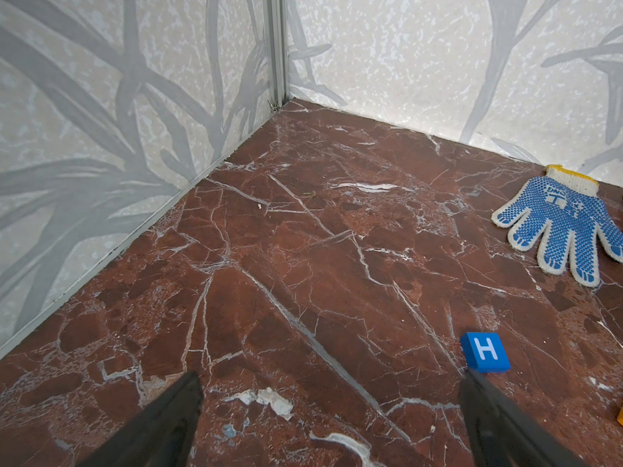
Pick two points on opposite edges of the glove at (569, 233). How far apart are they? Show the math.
True span: about 14.6 cm
Opposite edges: (528, 181), (598, 270)
Span in pixels = sqrt((598 - 528)^2 + (270 - 181)^2) = 113 px
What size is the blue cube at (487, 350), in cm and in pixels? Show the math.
True span: about 3.5 cm
Opposite edges: (465, 358), (502, 346)
Span in pixels = sqrt((502 - 465)^2 + (358 - 346)^2) = 39 px
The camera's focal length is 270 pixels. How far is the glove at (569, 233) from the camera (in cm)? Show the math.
Distance = focal length * true span / span in pixels = 270 * 14.6 / 113 = 34.9 cm
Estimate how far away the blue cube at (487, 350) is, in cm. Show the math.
Distance = focal length * true span / span in pixels = 270 * 3.5 / 39 = 24.2 cm
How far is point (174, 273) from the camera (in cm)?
28.2
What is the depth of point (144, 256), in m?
0.293
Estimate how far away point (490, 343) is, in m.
0.242
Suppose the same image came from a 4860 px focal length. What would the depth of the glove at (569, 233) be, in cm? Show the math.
Distance = focal length * true span / span in pixels = 4860 * 14.6 / 113 = 627.9 cm
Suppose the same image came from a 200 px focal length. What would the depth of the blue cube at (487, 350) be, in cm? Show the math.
Distance = focal length * true span / span in pixels = 200 * 3.5 / 39 = 17.9 cm
